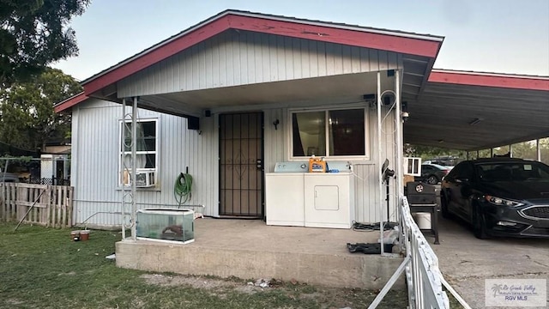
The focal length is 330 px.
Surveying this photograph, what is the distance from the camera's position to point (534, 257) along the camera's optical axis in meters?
4.20

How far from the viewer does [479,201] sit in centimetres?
521

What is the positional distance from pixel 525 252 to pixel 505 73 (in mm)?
2380

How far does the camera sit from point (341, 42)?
365cm

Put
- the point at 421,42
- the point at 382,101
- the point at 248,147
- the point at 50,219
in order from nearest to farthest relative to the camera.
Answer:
1. the point at 421,42
2. the point at 382,101
3. the point at 248,147
4. the point at 50,219

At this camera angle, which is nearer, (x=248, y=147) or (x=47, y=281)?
(x=47, y=281)

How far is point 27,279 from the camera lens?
426cm

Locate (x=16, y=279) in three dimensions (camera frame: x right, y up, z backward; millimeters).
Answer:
(-3323, -1609, -4266)

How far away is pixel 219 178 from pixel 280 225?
71.2 inches

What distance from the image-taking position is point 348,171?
5332mm

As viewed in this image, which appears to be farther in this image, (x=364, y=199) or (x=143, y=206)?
(x=143, y=206)

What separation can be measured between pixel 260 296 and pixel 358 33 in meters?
3.01

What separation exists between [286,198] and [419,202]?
1.97 metres

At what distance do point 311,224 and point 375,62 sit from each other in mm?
2643

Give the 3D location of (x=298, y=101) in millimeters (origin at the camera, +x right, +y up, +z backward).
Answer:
(417, 932, -5844)

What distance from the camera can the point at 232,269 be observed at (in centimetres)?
406

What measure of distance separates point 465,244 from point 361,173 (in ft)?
5.95

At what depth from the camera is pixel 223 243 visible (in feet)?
14.4

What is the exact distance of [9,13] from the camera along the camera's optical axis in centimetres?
367

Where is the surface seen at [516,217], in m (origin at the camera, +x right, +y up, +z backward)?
(3.39, -0.88, -4.63)

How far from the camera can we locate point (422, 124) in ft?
28.3

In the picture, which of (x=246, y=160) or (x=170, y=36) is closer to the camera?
(x=170, y=36)

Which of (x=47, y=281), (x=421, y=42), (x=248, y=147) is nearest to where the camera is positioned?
(x=421, y=42)
